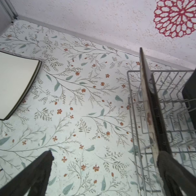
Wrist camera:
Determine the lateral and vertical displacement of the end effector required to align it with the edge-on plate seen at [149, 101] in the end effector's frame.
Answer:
Right 6.4 centimeters, then up 1.0 centimeters
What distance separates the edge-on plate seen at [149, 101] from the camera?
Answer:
15.6 centimeters
